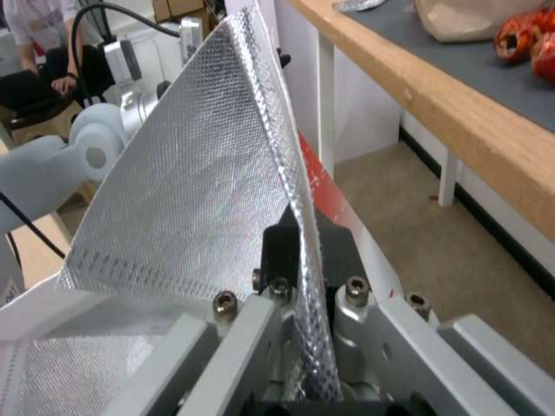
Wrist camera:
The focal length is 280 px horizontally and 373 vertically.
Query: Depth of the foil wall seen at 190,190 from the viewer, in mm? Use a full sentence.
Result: From the viewpoint of this photo, the foil wall seen at 190,190 is 165 mm away.
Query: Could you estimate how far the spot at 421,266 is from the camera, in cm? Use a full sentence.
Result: The spot at 421,266 has a depth from the camera of 102.9 cm.
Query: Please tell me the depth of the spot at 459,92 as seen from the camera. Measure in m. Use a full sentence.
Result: Measured from the camera, the spot at 459,92 is 0.226 m away.
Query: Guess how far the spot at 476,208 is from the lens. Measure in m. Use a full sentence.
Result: Along the camera's viewing axis, the spot at 476,208 is 1.103 m out.
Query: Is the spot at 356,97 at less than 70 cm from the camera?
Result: no
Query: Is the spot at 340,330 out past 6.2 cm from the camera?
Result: yes
